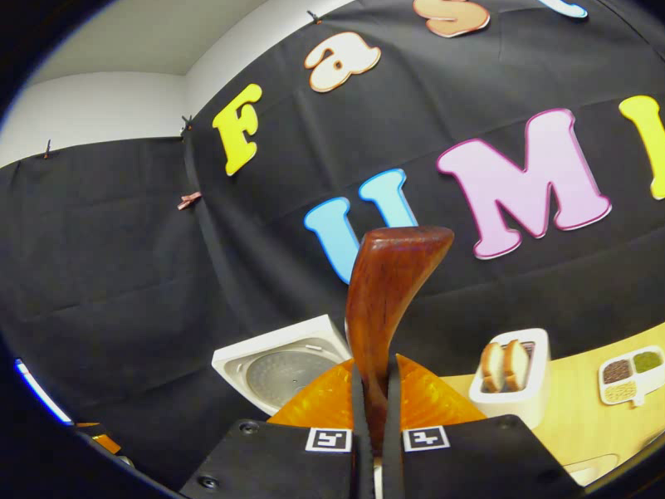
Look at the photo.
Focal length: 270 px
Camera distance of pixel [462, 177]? About 54.0 cm
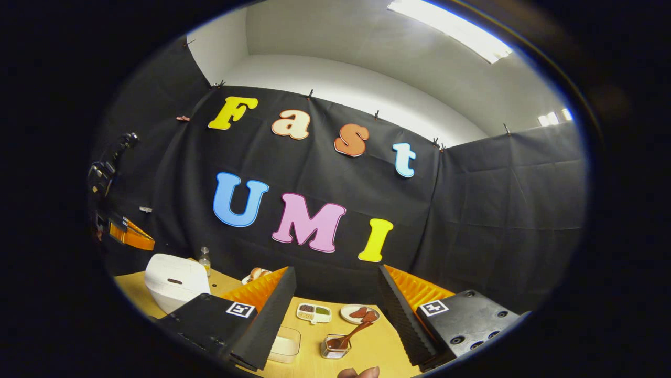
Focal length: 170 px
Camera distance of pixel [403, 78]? About 163.7 cm
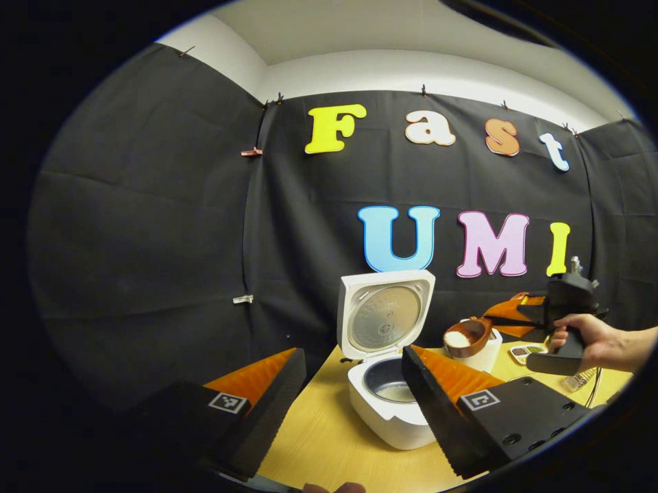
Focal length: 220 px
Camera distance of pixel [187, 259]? About 62.7 cm
